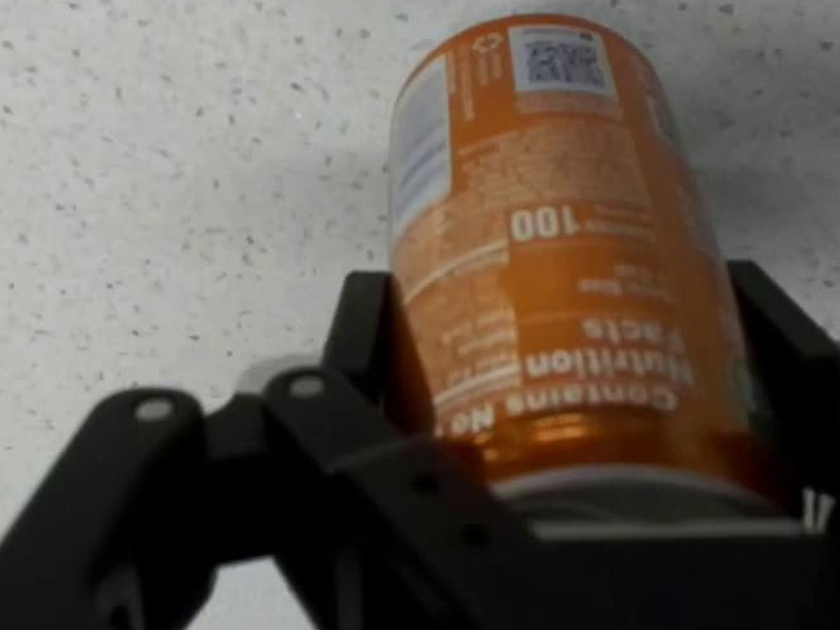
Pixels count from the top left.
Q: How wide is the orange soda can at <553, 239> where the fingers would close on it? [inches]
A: 2.0 inches
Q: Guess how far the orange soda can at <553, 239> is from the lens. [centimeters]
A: 13.9 centimeters
